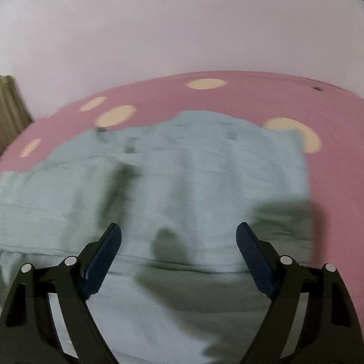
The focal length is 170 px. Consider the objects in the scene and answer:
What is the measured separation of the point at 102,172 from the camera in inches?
8.69

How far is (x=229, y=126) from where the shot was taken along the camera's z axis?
0.24 metres

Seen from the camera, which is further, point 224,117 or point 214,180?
point 224,117

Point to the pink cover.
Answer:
(347, 182)

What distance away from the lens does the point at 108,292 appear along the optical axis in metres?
0.11

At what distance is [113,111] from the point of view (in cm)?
40.4

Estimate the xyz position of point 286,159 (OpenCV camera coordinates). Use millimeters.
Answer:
(127, -27, 183)

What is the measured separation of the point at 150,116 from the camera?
33.7cm

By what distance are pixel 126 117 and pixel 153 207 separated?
0.896 feet

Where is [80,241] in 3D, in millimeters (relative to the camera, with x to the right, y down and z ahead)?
(-105, 62, 149)

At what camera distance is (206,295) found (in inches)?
4.41

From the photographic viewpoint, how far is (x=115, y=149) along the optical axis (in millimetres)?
251

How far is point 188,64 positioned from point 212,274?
2.085 feet

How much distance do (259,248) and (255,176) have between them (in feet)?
0.37

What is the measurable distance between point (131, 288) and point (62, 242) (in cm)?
10.0

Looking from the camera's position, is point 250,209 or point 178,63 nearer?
point 250,209

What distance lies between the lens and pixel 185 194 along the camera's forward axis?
0.577 feet

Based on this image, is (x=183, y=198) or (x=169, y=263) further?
(x=183, y=198)
